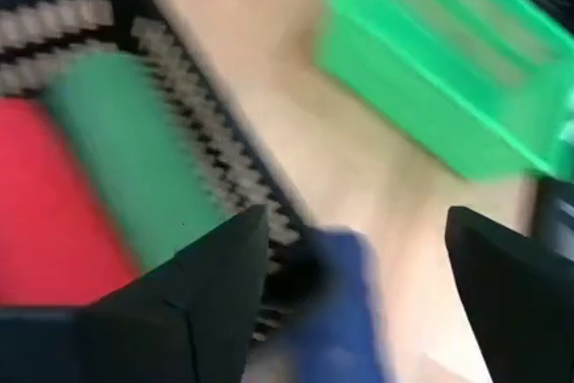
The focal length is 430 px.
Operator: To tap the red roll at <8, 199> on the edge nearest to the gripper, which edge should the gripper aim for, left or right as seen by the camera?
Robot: right
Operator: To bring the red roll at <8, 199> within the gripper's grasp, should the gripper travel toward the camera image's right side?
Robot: no
